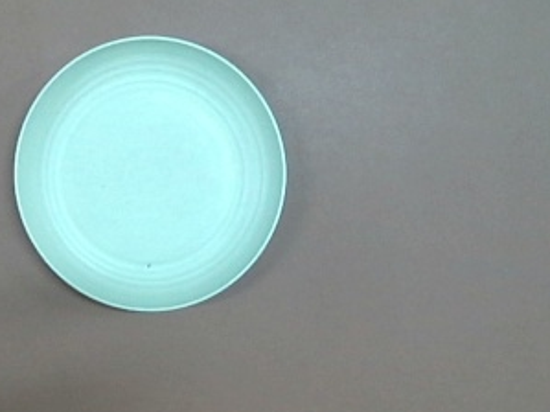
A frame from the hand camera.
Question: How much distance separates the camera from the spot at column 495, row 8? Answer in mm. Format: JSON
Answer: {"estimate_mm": 648}

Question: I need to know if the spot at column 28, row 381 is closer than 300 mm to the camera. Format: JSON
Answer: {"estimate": false}

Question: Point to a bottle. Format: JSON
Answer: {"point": null}

